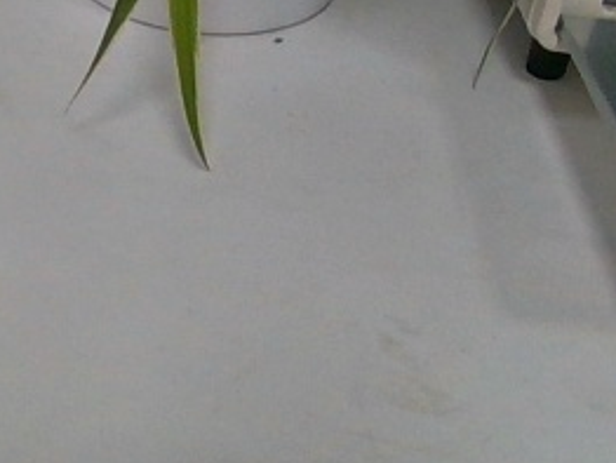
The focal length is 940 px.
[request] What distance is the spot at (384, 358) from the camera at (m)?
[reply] 0.301 m
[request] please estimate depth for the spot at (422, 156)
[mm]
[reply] 390 mm
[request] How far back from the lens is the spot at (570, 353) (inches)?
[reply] 12.4 in
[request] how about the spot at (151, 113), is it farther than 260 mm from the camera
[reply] yes
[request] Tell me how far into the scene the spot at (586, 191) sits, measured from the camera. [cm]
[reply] 38.7 cm
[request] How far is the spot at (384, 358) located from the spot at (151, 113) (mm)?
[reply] 148 mm
